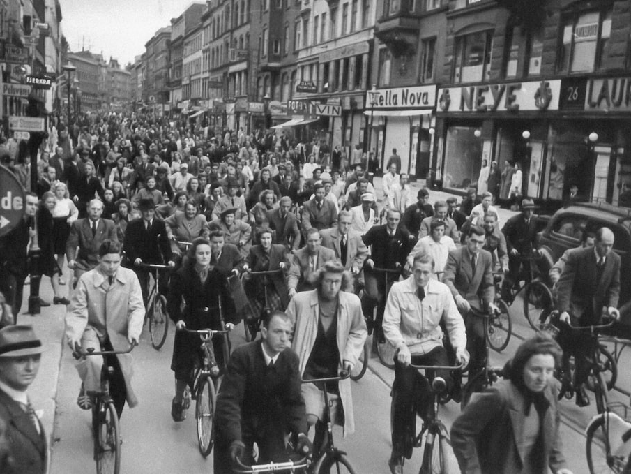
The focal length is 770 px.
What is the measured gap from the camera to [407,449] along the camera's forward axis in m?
6.20

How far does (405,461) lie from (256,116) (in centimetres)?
6333

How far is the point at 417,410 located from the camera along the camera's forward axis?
6.20m

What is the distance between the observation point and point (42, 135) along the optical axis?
47.9 feet

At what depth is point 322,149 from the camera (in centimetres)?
3597

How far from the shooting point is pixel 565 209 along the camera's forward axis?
40.1ft

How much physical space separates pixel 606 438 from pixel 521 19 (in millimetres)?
23090

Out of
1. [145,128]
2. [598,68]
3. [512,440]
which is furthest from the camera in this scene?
[145,128]

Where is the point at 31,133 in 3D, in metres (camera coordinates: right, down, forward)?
(-5.41, -1.96, 14.56)

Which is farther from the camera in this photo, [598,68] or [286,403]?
[598,68]

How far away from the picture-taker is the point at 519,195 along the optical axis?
25103 mm

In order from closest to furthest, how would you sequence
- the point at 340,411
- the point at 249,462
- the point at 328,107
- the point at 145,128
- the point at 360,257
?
the point at 249,462 < the point at 340,411 < the point at 360,257 < the point at 328,107 < the point at 145,128

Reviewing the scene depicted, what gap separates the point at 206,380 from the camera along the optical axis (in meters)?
6.66

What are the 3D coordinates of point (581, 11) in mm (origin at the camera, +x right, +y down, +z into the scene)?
(8158, -6916, 23542)

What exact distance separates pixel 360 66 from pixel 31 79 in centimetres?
2866

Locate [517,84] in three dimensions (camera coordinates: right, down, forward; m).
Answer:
(6.92, -5.22, 26.32)

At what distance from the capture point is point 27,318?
10.9 meters

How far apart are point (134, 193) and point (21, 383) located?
1361 cm

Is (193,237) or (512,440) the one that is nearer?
(512,440)

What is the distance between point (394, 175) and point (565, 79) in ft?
29.3

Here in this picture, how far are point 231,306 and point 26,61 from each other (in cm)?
1926

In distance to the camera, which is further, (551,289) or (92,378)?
(551,289)

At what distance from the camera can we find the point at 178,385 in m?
7.27
